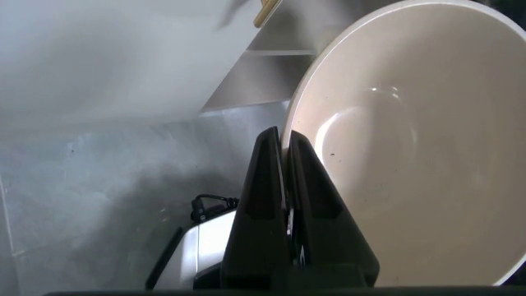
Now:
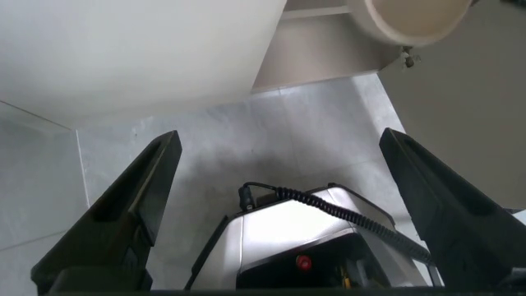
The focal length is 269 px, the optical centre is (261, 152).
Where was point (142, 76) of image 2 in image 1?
[108, 94]
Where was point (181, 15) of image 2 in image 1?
[166, 49]
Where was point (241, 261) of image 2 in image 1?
[197, 267]
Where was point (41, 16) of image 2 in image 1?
[43, 41]
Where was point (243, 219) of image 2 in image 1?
[198, 228]
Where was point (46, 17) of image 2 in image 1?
[48, 42]
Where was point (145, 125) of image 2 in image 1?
[84, 141]
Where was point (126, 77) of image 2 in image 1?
[91, 95]
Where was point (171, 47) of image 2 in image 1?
[146, 72]
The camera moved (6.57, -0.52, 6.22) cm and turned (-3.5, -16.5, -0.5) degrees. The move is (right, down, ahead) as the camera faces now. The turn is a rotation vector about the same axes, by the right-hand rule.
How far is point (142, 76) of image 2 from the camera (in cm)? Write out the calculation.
In image 1: (108, 94)
Lens distortion: small
Without the rotation = (108, 94) rotated by (3.5, 16.5, 0.5) degrees = (197, 83)
Disparity in x = 197 - 142 = 55 px
Pixels from centre = 197 - 261 = -64 px
Depth = (focal length × move right - pixels from centre × move ahead) / disparity = (269 × 6.57 - (-64) × 6.22) / 55 = (1767.33 - (-398.08)) / 55 = 2165.41 / 55 = 39.4 cm
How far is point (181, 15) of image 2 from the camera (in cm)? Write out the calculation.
In image 1: (166, 49)
Lens distortion: small
Without the rotation = (166, 49) rotated by (3.5, 16.5, 0.5) degrees = (247, 36)
Disparity in x = 247 - 181 = 66 px
Pixels from centre = 247 - 261 = -14 px
Depth = (focal length × move right - pixels from centre × move ahead) / disparity = (269 × 6.57 - (-14) × 6.22) / 66 = (1767.33 - (-87.08)) / 66 = 1854.41 / 66 = 28.1 cm
